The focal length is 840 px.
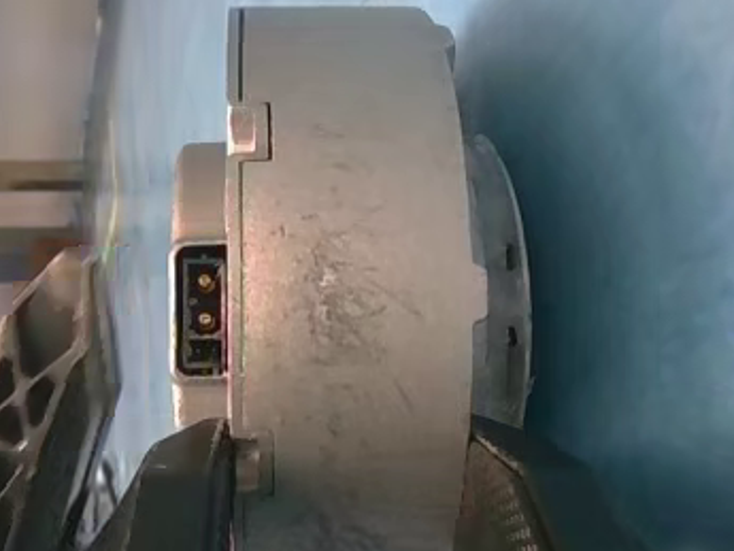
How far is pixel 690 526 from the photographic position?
0.329 ft

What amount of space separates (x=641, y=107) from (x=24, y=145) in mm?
942

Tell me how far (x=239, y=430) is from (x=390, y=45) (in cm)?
5.0

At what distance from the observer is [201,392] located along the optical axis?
9.8 centimetres

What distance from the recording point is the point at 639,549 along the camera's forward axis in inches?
2.76

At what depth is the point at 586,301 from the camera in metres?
0.12

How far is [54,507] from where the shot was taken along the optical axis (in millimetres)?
137

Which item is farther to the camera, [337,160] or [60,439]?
[60,439]

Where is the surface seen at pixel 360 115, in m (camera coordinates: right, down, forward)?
(-0.001, -0.018, 0.098)

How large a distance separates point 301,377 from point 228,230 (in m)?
0.02

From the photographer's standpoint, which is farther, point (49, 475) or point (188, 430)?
point (49, 475)

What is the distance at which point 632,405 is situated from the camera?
111 mm

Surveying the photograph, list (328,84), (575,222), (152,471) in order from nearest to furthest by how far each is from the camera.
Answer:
(152,471), (328,84), (575,222)

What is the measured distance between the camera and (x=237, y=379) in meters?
0.09

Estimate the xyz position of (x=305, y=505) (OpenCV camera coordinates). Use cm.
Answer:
(-0.7, 2.5, 9.0)

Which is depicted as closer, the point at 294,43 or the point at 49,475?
the point at 294,43

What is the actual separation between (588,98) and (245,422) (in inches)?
2.61

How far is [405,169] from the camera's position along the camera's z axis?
94 mm

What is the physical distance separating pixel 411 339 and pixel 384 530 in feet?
0.07

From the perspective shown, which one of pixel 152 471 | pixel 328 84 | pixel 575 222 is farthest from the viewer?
pixel 575 222

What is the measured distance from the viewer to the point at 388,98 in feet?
0.33

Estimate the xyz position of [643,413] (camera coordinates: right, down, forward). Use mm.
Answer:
(34, 17, 109)

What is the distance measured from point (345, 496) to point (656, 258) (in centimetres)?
4.9
